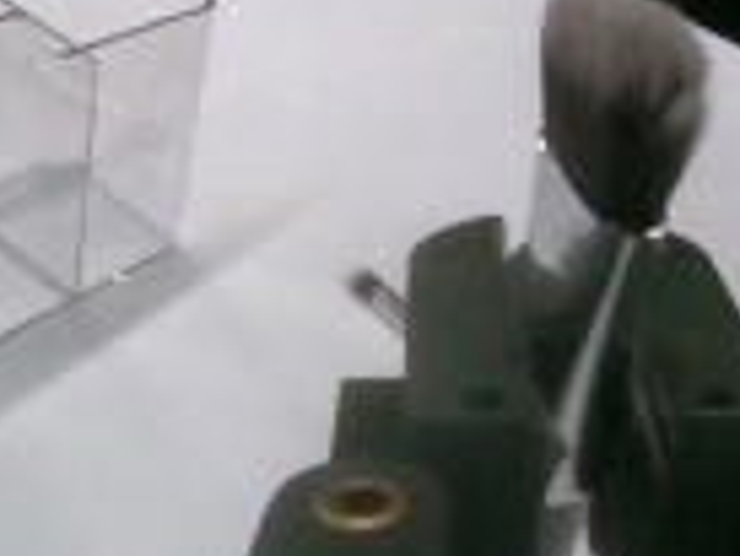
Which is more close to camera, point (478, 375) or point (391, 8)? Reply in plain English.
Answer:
Measured from the camera, the closer of point (478, 375) and point (391, 8) is point (478, 375).
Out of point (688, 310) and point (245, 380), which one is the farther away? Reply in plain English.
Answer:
Comparing how far point (688, 310) and point (245, 380) are from the camera, the farther is point (245, 380).
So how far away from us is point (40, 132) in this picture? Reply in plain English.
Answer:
The camera is separated from point (40, 132) by 0.283 meters.
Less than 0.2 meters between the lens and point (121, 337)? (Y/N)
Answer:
N.
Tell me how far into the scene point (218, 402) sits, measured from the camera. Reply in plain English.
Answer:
Point (218, 402) lies at roughly 0.320 meters from the camera.
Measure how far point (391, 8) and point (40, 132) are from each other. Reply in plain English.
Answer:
In the real scene, point (391, 8) and point (40, 132) are separated by 0.267 meters, point to point.
